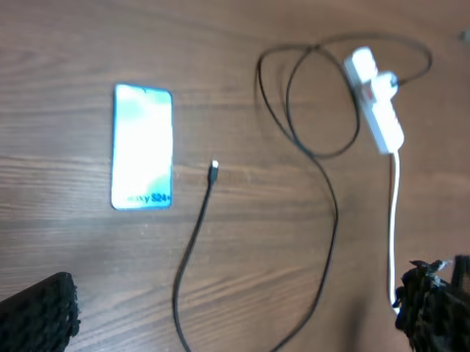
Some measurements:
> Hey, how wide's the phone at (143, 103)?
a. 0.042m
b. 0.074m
b
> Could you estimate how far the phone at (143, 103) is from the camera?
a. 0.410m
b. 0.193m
a
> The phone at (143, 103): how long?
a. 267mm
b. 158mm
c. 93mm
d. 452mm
b
